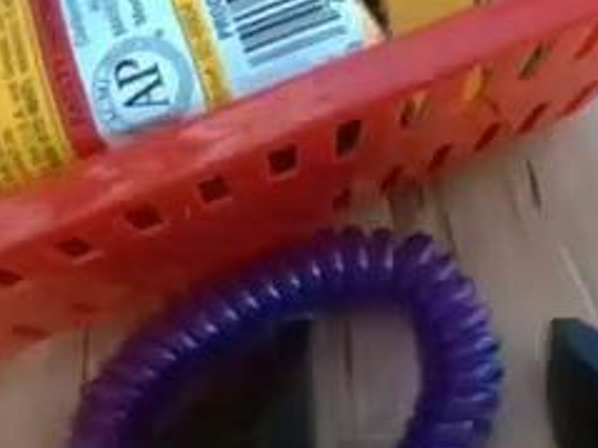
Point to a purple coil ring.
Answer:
(349, 379)

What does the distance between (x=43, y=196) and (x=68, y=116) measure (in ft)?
0.088

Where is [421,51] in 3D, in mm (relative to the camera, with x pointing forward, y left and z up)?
(65, -10, 14)

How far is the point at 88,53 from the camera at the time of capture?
94mm

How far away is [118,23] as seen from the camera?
93 mm

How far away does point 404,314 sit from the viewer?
0.120 meters

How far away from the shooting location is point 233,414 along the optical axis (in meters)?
0.078

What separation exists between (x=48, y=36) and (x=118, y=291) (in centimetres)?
3.4

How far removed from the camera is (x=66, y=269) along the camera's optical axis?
0.294 feet

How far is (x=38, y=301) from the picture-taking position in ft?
0.324

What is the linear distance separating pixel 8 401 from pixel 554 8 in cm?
9.6

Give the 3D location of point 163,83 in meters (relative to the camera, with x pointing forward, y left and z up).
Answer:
(0.091, 0.015, 0.015)

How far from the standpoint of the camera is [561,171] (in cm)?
12.5

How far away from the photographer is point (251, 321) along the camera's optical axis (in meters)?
0.112
